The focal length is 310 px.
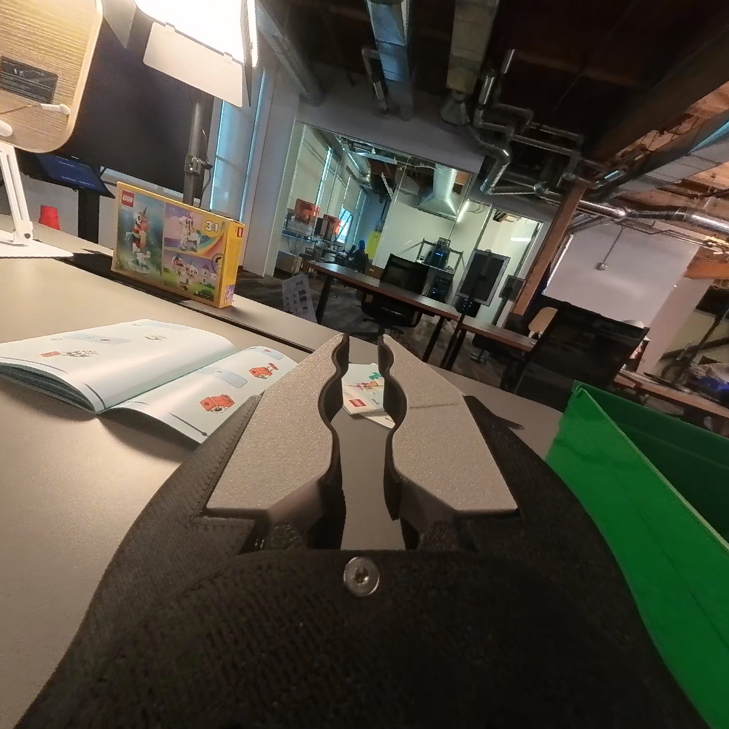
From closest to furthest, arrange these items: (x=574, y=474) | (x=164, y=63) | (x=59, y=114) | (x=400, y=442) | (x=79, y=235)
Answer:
(x=400, y=442), (x=574, y=474), (x=59, y=114), (x=164, y=63), (x=79, y=235)

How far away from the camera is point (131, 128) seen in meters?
1.515

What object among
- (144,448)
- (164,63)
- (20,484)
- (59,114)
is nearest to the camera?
(20,484)

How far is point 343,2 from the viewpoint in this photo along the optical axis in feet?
10.190

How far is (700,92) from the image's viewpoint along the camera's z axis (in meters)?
2.444

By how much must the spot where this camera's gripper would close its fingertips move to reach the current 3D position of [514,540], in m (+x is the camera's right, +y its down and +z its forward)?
(0.029, 0.047, -0.095)

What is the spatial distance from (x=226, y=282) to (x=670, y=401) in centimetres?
275.1

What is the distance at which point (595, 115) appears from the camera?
3.755 metres

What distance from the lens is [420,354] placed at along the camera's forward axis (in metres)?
3.731

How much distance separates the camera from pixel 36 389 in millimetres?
218

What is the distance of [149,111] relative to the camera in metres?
1.564

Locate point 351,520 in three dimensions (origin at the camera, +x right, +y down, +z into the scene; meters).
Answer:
(-0.008, 0.102, 0.200)

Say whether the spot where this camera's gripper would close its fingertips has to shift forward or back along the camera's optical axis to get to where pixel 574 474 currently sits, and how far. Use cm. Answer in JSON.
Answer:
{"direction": "forward", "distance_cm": 10.5}

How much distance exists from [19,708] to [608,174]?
17.103 feet

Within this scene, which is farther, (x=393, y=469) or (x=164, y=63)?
(x=164, y=63)

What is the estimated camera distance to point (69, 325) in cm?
31.5

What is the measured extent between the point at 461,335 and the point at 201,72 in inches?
87.19

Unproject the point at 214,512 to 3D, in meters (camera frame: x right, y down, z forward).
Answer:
(-0.031, 0.031, 0.064)

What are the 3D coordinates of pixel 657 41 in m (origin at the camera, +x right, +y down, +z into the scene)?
(2.644, -2.911, 2.757)

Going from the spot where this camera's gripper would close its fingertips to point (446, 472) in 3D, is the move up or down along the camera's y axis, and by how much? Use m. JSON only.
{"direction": "down", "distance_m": 0.039}

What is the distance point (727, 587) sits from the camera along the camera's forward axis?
0.105 metres

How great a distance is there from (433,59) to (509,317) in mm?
3343

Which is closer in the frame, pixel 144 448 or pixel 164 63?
pixel 144 448

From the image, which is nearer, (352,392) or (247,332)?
(352,392)

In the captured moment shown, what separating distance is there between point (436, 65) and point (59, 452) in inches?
200.81

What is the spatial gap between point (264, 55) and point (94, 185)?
4.340 metres

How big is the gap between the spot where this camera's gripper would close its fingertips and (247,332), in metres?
0.352
